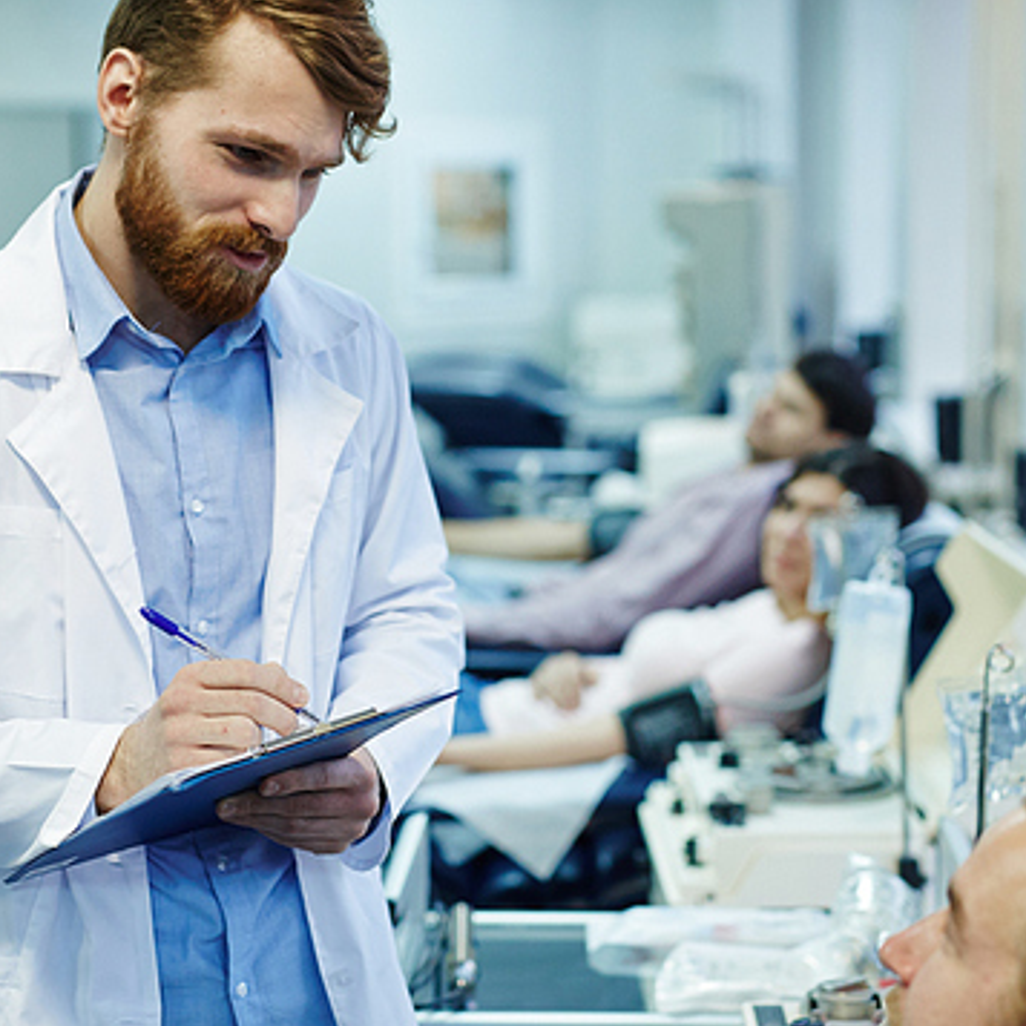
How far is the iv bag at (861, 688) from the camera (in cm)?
236.5
